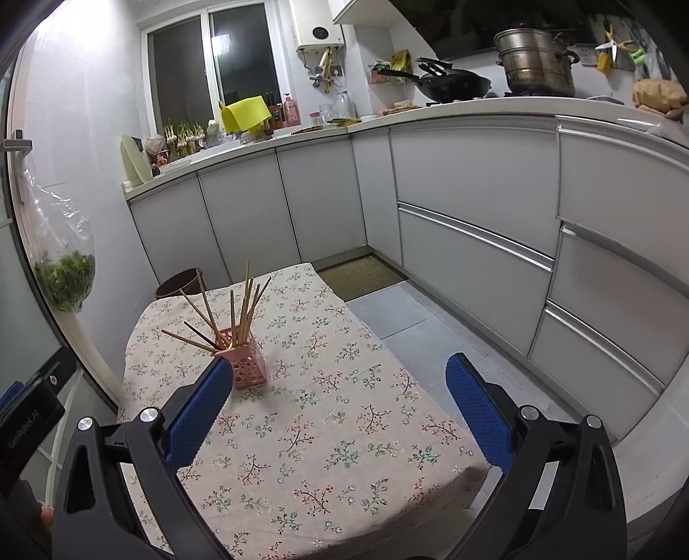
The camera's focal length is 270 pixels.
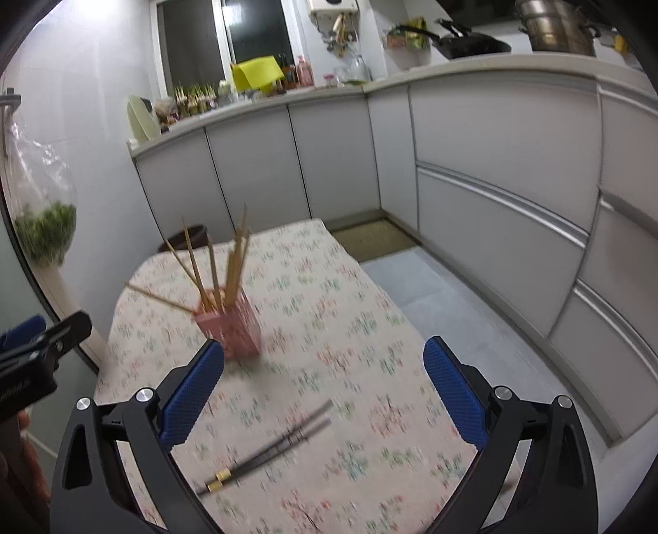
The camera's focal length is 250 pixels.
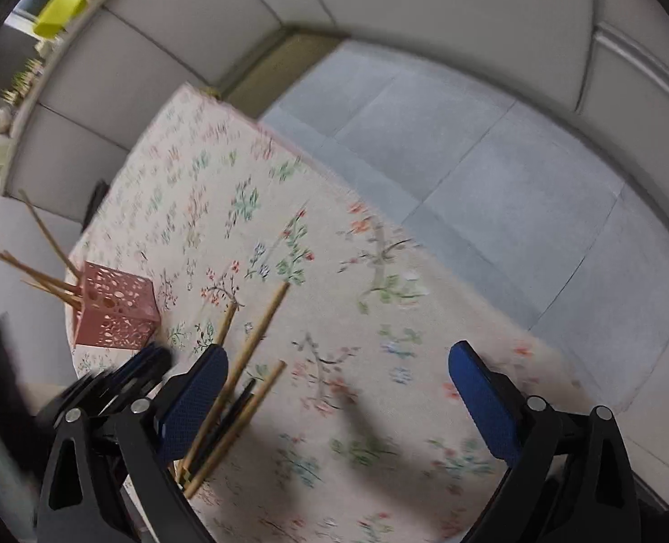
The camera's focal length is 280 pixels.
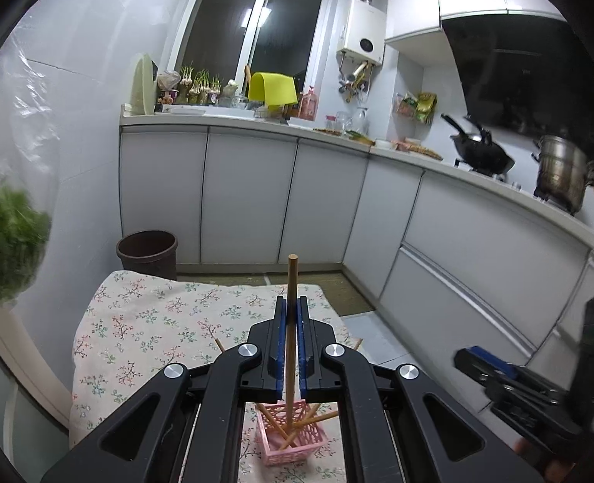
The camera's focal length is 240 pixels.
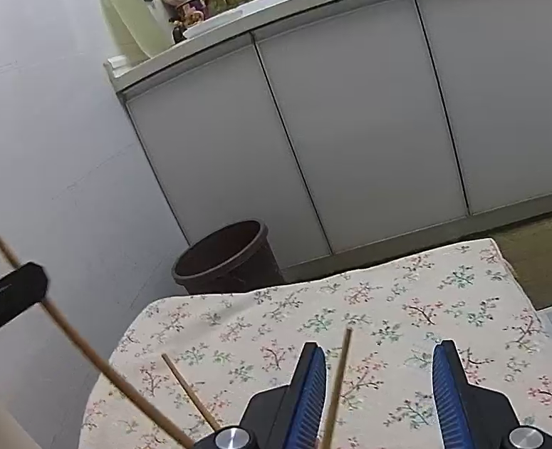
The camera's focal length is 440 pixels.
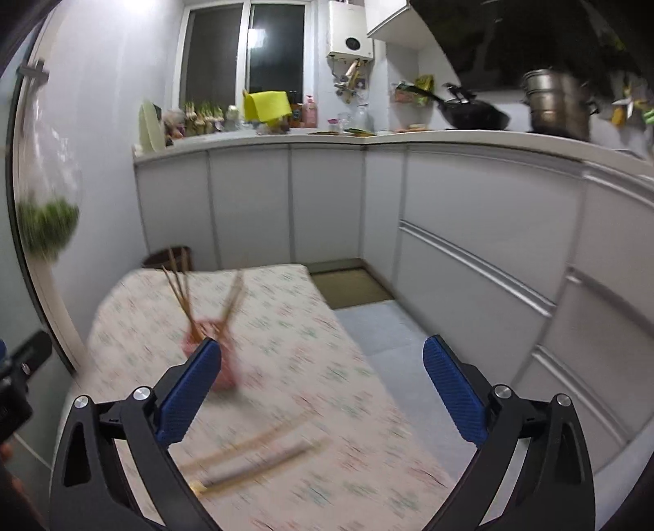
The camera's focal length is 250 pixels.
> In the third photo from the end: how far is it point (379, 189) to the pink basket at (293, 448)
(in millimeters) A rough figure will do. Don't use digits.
one thousand ninety-eight millimetres
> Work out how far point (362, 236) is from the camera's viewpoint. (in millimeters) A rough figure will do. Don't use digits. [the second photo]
one thousand three hundred seven millimetres
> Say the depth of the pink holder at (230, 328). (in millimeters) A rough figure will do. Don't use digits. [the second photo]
three hundred thirty-seven millimetres
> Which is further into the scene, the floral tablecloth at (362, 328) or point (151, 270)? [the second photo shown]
point (151, 270)
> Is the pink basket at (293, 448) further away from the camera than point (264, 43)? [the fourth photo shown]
no
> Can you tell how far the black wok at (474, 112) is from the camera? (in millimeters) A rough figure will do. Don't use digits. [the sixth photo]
six hundred ninety-nine millimetres
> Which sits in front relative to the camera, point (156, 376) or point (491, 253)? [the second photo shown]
point (156, 376)
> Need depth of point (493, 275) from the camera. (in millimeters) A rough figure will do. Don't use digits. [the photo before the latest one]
five hundred eighteen millimetres
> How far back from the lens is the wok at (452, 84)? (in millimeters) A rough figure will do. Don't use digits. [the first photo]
seven hundred thirty-two millimetres
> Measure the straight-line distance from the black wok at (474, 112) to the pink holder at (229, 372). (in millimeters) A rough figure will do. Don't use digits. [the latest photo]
one thousand one hundred nineteen millimetres
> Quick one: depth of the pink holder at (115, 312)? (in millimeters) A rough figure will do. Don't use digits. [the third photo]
two hundred twenty-one millimetres
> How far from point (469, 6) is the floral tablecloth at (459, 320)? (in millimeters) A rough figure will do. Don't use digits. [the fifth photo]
seven hundred ninety-seven millimetres
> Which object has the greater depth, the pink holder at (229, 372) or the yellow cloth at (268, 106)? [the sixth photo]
the yellow cloth
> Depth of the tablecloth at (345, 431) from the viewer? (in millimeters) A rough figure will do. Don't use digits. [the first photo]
three hundred fifty-three millimetres
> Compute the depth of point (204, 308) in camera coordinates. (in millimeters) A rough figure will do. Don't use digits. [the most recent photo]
five hundred eighty-one millimetres
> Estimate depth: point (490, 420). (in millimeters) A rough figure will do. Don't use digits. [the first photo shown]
seventy-two millimetres
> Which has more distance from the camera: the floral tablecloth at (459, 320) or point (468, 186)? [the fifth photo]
point (468, 186)
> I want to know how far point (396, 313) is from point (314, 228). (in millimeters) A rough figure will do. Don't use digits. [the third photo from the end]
five hundred ninety millimetres
